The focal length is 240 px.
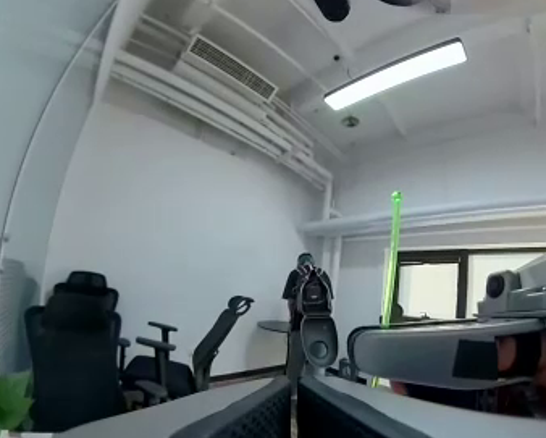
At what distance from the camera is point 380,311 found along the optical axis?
2659mm

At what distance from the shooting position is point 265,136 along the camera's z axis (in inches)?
104.10

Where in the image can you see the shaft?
(393, 251)

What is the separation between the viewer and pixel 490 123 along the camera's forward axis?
212.3 centimetres

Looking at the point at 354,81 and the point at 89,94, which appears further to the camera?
the point at 354,81

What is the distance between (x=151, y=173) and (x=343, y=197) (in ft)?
8.138

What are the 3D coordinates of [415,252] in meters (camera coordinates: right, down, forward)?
(1.798, 0.394, 2.725)

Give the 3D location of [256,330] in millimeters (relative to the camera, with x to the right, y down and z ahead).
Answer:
(-215, 1310, 2660)

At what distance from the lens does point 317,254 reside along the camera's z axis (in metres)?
3.469

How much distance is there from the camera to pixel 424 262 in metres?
2.620

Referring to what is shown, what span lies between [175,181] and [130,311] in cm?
129.1

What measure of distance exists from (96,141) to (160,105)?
2.545 feet

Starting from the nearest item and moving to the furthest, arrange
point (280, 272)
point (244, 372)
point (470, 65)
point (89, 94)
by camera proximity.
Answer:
point (89, 94) → point (470, 65) → point (244, 372) → point (280, 272)

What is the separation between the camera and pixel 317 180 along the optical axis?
3.335 m

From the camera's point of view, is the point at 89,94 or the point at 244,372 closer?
the point at 89,94

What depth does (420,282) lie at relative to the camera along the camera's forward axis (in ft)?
8.587

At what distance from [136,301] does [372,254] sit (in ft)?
9.005

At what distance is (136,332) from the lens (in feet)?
6.108
